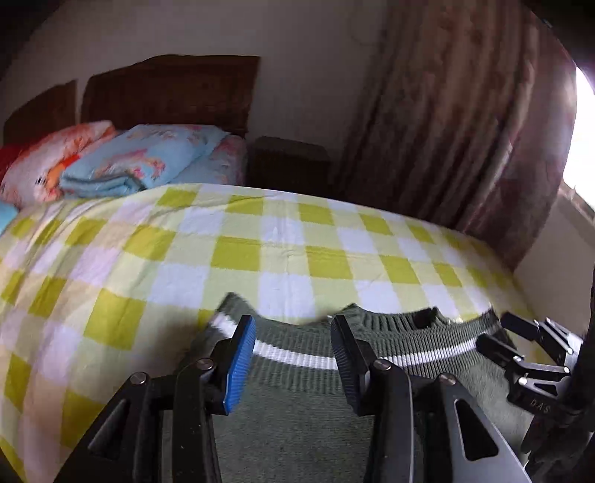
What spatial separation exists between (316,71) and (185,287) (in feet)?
5.306

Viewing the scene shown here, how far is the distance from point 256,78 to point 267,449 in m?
1.653

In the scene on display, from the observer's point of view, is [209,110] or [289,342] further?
[209,110]

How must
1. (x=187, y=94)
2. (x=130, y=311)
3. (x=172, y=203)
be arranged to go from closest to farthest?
(x=130, y=311)
(x=172, y=203)
(x=187, y=94)

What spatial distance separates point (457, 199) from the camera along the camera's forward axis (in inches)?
20.44

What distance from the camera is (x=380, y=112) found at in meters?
1.010

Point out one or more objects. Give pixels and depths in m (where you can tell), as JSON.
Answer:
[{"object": "curtain", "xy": [464, 123], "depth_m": 0.473}, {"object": "sweater", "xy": [297, 371]}, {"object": "orange-patterned pillow", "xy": [48, 159]}, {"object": "bed", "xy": [185, 253], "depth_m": 0.243}, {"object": "dark wooden headboard", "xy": [171, 93], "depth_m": 1.067}]

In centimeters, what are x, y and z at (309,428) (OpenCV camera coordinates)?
(1.1, 11.7, 12.6)

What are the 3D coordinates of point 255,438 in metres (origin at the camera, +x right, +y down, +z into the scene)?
(-0.025, 0.117, 0.114)

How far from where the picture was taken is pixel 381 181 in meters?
1.020

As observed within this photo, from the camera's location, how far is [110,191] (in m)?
0.570

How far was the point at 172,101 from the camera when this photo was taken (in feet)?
3.636

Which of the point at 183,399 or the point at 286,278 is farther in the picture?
the point at 286,278

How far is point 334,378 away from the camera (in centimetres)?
15.9

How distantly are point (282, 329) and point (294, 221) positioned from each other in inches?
7.33

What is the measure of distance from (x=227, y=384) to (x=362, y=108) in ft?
5.333

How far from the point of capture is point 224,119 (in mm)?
1259

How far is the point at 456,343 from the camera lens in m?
0.192
